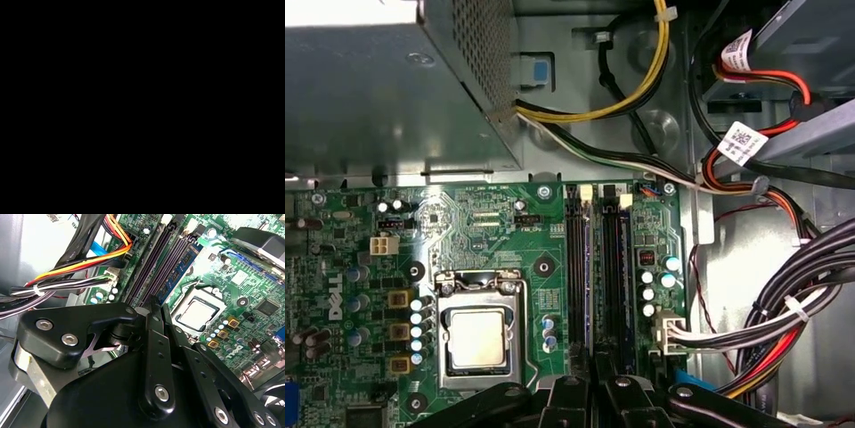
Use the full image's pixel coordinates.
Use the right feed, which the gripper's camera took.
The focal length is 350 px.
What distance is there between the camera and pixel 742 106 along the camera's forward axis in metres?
0.215

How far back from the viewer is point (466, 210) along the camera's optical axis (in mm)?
206

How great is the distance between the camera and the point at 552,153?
0.715 ft

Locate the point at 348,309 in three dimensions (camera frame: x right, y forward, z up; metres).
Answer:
(-0.123, 0.195, -0.050)

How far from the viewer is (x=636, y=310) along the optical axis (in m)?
0.195

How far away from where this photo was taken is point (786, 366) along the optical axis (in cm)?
22.1

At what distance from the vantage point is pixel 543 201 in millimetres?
206

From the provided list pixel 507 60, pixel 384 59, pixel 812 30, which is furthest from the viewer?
pixel 507 60

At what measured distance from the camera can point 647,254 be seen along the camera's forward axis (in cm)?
19.8

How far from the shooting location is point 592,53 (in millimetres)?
222

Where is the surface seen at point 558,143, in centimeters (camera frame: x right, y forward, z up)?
(-0.6, 21.7, 4.6)

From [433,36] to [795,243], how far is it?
0.175 m

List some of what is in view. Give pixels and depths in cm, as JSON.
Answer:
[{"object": "processor socket", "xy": [477, 339], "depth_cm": 19.6}]

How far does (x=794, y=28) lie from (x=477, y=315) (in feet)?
0.655

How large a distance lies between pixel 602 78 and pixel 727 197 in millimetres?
108

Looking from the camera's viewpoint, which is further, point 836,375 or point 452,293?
point 836,375

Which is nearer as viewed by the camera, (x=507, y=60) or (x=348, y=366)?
(x=507, y=60)

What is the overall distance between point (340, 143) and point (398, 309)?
100 mm
